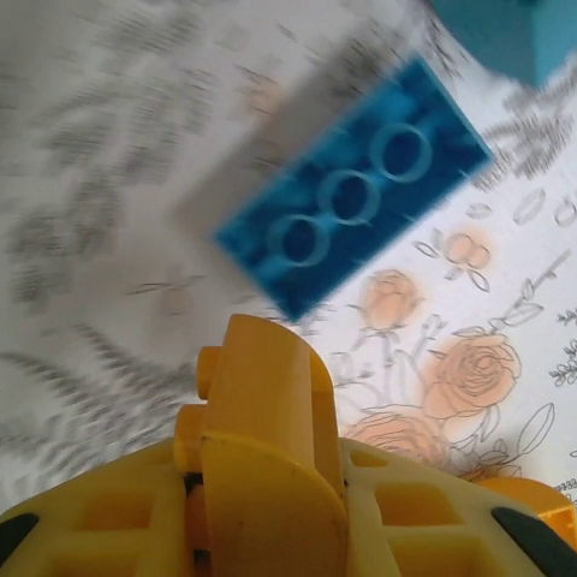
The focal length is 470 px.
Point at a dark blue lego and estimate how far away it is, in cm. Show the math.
Position in the image: (404, 147)
Endpoints: (251, 276), (455, 105)
Span in the image = √((455 − 251)² + (276 − 105)²) = 266 px
Real span ≈ 6.6 cm
Distance from the camera = focal length × real span / span in the image = 470 × 6.6 / 266 = 11.7 cm
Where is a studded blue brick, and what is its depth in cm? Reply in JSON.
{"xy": [522, 39], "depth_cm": 10.4}
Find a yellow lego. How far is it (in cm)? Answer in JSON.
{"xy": [255, 492], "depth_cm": 6.0}
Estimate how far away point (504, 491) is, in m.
0.148
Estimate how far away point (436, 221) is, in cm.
13.7
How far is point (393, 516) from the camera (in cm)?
7.1
